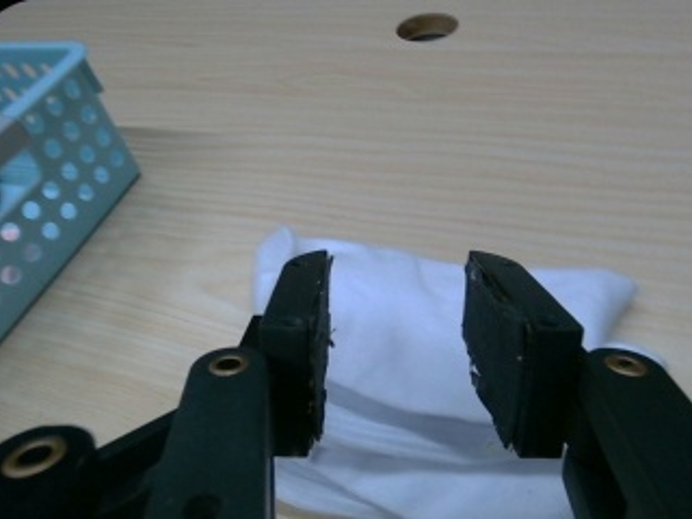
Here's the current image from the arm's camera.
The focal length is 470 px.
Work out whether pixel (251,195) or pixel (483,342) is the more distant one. pixel (251,195)
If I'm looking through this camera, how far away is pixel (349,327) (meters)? 0.192
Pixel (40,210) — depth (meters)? 0.243
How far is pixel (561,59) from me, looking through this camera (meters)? 0.313
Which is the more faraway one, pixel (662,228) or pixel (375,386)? pixel (662,228)
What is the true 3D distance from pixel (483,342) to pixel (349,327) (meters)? 0.109
